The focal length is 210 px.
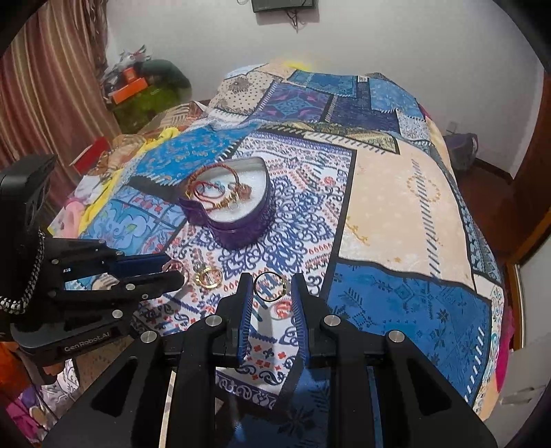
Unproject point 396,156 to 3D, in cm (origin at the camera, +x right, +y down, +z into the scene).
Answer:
(20.4, -11.3, 28.1)

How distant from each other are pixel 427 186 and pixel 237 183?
25.6cm

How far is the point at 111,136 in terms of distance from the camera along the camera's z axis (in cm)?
139.1

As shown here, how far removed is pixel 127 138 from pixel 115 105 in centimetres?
78.2

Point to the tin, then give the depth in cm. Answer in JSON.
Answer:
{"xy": [238, 214], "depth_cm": 18.6}

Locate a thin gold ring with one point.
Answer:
[270, 286]

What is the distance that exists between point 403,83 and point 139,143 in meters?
1.643

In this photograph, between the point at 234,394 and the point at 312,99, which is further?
the point at 312,99

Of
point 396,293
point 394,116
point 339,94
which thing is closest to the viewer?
point 396,293

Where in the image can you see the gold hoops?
[208, 275]

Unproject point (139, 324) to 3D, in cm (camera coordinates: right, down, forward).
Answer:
(-10.6, 8.0, 13.9)

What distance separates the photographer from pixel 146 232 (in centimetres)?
22.3

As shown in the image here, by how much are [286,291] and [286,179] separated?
14.8 centimetres

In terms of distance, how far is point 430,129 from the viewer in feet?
1.491

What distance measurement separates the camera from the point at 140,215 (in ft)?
0.767

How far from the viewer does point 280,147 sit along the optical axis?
0.296m

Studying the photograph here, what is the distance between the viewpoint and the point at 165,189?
273 millimetres

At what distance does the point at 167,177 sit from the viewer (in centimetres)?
29.2

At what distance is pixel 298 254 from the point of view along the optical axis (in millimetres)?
179

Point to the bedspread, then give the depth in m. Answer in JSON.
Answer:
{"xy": [406, 206], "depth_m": 0.215}

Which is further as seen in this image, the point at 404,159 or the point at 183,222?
the point at 404,159
